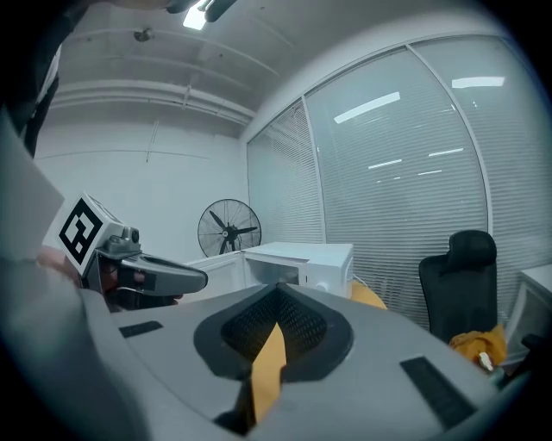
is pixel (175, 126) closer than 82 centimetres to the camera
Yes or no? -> no
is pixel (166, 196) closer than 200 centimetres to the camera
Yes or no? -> yes
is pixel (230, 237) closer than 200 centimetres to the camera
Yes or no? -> yes
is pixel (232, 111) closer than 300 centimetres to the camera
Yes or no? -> yes
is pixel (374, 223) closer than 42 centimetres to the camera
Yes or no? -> no
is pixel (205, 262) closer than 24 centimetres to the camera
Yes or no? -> no
